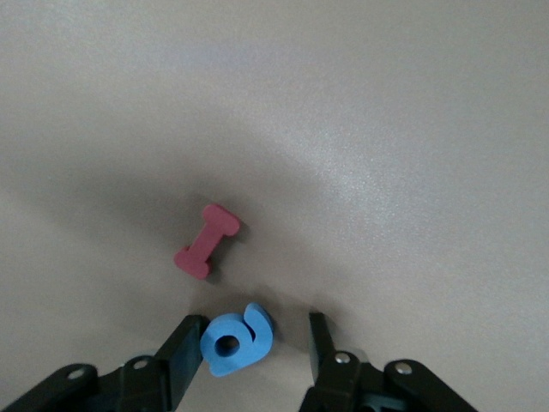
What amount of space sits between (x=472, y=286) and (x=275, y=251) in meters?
0.093

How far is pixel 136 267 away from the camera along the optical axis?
5.91 inches

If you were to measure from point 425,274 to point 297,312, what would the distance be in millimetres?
62

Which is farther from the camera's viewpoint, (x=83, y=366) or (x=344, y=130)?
(x=344, y=130)

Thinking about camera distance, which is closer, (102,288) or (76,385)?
(76,385)

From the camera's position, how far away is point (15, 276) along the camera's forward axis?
5.86 inches

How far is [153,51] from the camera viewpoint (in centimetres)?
14.3

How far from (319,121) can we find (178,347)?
0.360ft

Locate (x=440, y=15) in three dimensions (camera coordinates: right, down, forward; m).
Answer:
(0.072, -0.085, 0.145)

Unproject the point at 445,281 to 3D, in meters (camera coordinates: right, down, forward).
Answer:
(0.079, 0.034, 0.154)

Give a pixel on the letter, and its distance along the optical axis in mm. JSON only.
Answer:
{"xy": [236, 340], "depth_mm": 155}

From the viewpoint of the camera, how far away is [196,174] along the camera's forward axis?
0.483 feet

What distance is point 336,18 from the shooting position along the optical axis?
14.4 cm

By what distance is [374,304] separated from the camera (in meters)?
0.154

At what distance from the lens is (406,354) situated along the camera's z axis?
0.156m

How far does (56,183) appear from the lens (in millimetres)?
146

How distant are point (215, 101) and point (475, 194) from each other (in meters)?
0.124
